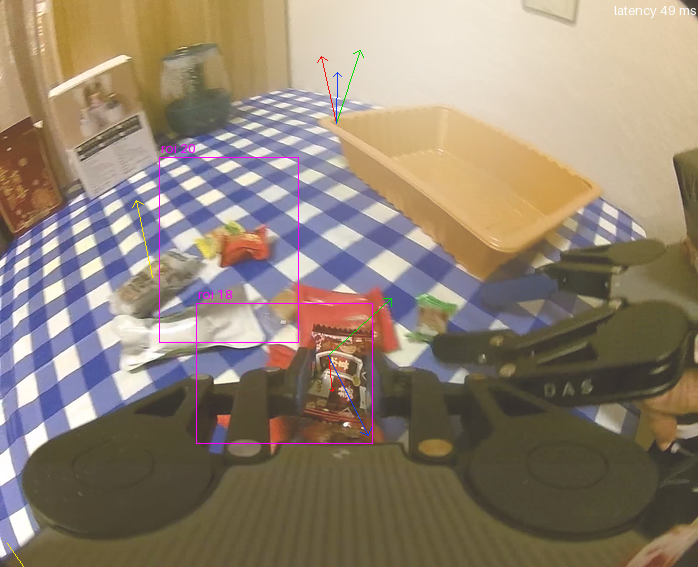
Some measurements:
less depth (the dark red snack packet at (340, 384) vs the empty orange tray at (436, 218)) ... The dark red snack packet.
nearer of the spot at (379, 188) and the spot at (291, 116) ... The spot at (379, 188).
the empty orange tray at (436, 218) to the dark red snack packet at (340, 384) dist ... 17.5 cm.
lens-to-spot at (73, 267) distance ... 27.8 cm.
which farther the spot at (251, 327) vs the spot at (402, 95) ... The spot at (402, 95).
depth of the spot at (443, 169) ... 39.6 cm.
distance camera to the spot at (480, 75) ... 41.2 cm.
